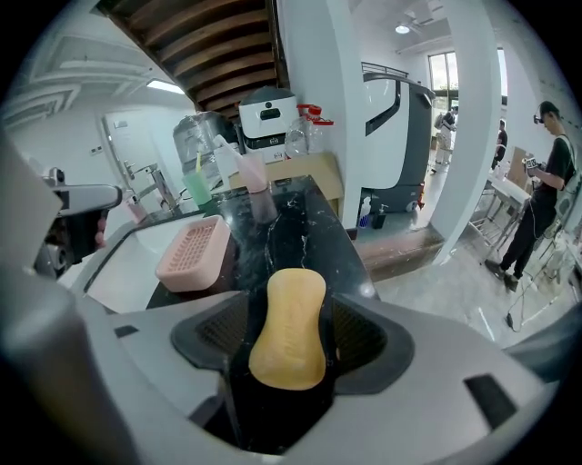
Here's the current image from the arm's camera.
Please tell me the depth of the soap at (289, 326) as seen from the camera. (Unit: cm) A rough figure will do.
about 9 centimetres
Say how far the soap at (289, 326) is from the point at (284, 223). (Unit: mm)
about 158 millimetres
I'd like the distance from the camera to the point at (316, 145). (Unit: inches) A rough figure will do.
about 27 inches
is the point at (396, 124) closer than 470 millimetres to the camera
no
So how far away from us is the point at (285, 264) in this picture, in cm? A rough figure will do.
about 16 centimetres
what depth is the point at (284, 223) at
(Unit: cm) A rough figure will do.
about 23 centimetres
